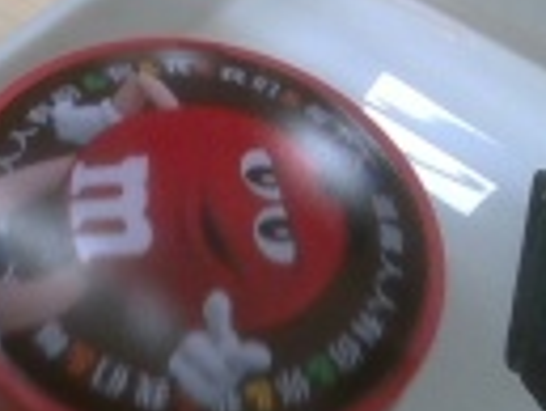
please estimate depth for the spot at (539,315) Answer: 10.3 centimetres
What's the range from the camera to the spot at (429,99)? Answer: 25.1 centimetres
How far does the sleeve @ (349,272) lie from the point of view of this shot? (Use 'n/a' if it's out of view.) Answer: n/a
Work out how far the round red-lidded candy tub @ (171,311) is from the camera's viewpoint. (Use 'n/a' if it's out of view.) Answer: 10.7 centimetres
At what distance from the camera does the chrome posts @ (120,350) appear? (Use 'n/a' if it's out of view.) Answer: n/a
